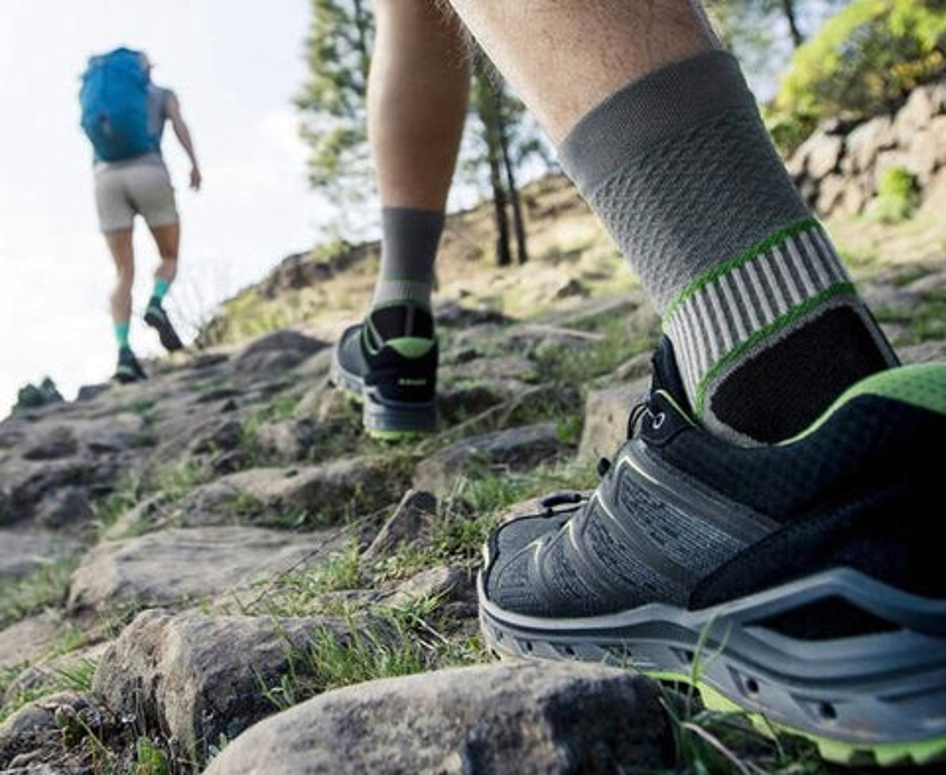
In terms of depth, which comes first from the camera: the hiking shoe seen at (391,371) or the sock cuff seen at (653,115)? sock cuff
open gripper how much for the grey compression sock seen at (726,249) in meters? 0.089
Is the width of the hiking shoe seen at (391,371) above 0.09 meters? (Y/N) Y
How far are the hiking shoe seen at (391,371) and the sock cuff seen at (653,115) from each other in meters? 0.557
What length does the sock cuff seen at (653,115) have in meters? 0.101
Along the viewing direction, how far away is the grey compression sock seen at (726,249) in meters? 0.744
